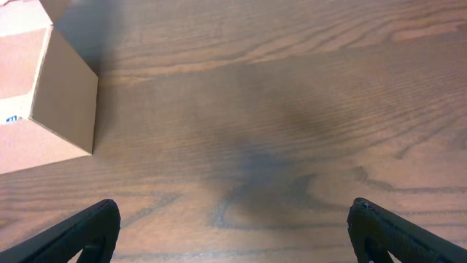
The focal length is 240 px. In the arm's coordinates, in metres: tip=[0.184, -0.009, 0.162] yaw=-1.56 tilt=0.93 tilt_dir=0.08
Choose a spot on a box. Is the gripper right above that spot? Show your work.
Box: pixel (47, 77)
Where the gripper would land: (246, 242)
Error right in the image ≈ -0.208 m
Error up in the image ≈ 0.155 m
Image right, in the arm's axes = (cos(yaw), sin(yaw)) = (cos(-1.56), sin(-1.56)) = (0.011, -1.000)
Image up, in the arm's axes = (-sin(yaw), cos(yaw)) = (1.000, 0.011)
Move = error right × image right + error up × image up = -0.208 × (0.011, -1.000) + 0.155 × (1.000, 0.011) = (0.153, 0.210) m
New position = tip + move = (0.184, -0.009) + (0.153, 0.210) = (0.337, 0.201) m
Distance to move = √(0.153² + 0.210²) = 0.260 m
Lined up (within 0.02 m)? 0.260 ≥ 0.02, so no
